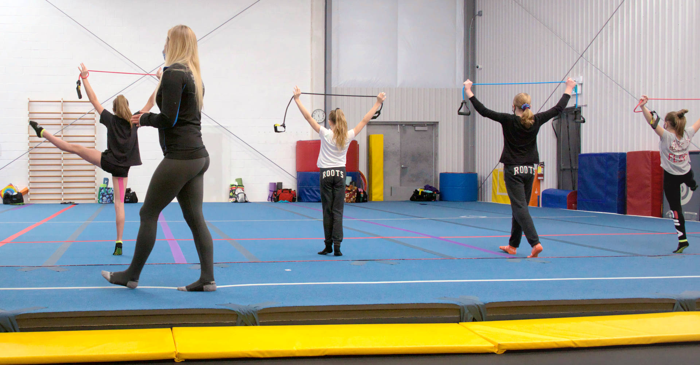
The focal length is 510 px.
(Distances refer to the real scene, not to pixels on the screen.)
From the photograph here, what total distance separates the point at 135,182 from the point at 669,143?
39.0 ft

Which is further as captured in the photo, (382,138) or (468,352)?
(382,138)

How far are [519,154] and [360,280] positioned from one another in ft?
6.59

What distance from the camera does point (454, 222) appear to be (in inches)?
320

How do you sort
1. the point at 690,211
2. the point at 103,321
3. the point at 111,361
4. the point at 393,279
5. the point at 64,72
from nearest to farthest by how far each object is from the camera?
the point at 111,361 < the point at 103,321 < the point at 393,279 < the point at 690,211 < the point at 64,72

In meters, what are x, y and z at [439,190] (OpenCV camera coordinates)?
(2.60, 0.23, 14.98)

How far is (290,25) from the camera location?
1417cm

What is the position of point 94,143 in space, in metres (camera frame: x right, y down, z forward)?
(-6.44, -0.98, 12.95)

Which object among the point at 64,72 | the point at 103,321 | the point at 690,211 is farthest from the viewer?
the point at 64,72

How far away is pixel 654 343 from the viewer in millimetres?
2367

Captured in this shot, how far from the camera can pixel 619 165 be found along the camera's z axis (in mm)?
9305

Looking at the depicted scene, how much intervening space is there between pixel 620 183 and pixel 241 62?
9604 mm

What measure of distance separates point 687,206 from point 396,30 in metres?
8.98

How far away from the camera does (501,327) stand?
2.49m

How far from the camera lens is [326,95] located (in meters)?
14.1

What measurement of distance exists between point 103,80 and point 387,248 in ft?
35.0

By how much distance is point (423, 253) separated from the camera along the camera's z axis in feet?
16.1

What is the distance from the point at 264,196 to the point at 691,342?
1227cm

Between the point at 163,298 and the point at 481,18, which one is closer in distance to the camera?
the point at 163,298

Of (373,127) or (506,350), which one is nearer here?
(506,350)

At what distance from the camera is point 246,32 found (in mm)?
13875

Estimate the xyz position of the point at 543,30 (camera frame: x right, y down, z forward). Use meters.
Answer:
(4.47, -3.51, 11.85)

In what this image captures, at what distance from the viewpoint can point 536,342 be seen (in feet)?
7.52
